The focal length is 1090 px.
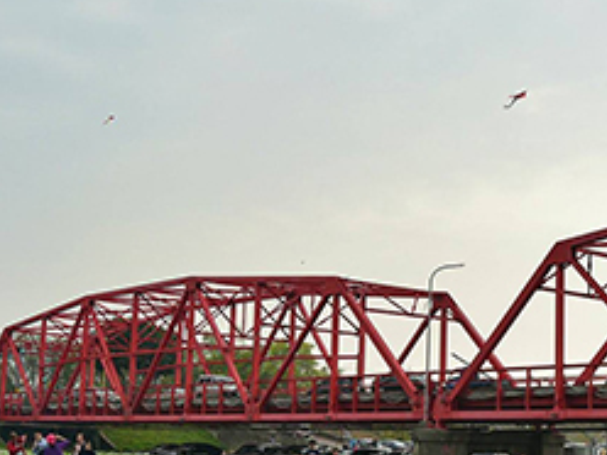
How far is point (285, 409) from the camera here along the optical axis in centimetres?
5601

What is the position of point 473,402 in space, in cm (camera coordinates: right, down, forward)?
(675, 695, 4261)

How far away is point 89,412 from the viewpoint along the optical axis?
7589cm

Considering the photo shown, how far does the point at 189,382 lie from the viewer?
61.8 metres

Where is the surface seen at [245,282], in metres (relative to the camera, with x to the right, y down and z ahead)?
(-3.19, 3.15, 61.97)

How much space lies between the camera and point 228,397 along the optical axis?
62.2m

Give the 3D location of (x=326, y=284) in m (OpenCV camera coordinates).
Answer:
(1.21, 2.95, 55.42)

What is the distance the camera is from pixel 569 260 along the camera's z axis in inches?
1575

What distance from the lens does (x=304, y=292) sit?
57.5m

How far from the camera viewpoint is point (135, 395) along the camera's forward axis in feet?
217

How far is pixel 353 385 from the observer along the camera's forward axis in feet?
162

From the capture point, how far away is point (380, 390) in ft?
156

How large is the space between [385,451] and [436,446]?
11.2m
